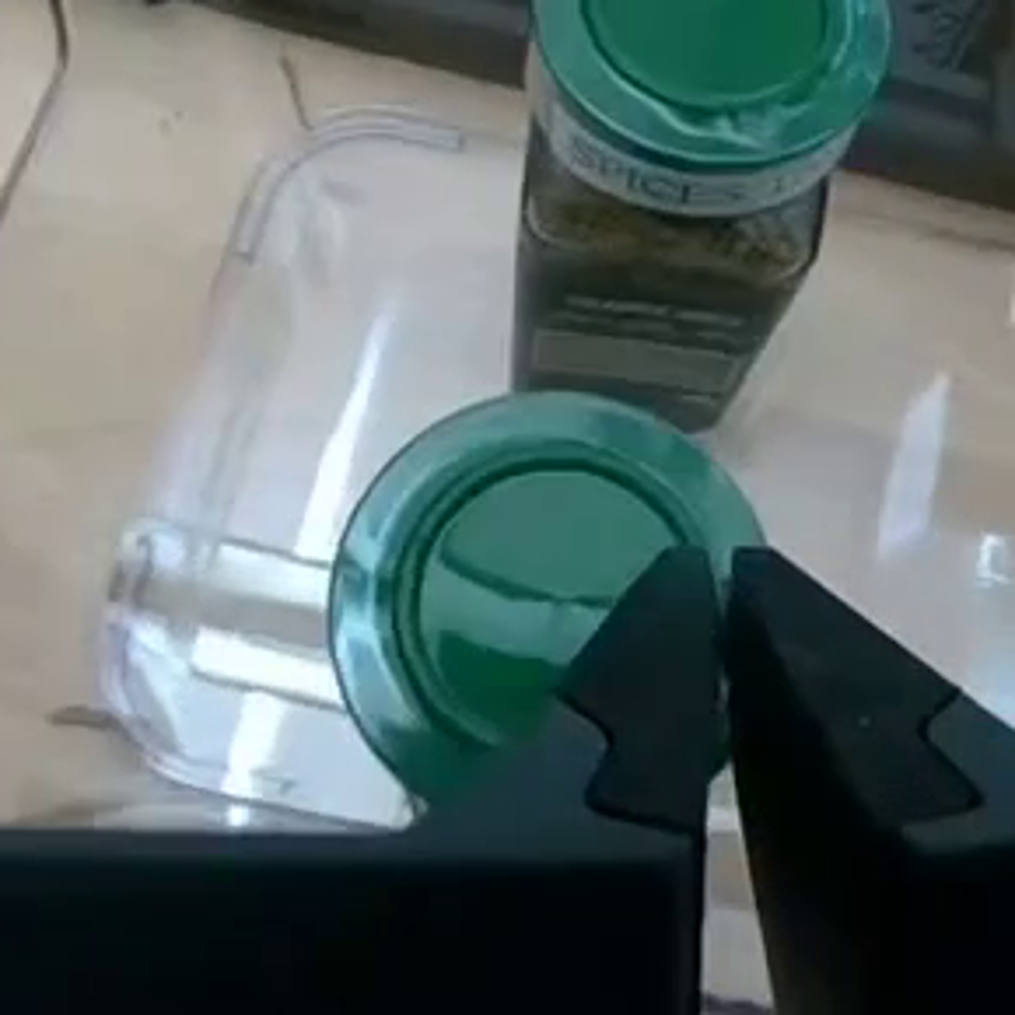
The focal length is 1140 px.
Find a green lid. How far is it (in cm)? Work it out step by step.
Location: (523, 509)
Edge pixels: (343, 688), (667, 427)
Size in the image = √((667 - 343)² + (688 - 427)²) = 416 px
Physical size ≈ 4.3 cm
Depth = focal length × physical size / size in the image = 1140 × 4.3 / 416 = 11.8 cm
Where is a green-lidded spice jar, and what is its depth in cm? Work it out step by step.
Location: (712, 40)
Edge pixels: (532, 105), (827, 180)
Size in the image = √((827 - 532)² + (180 - 105)²) = 304 px
Physical size ≈ 3.8 cm
Depth = focal length × physical size / size in the image = 1140 × 3.8 / 304 = 14.2 cm
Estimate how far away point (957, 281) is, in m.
0.259
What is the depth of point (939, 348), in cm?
25.3
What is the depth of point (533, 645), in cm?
11.3
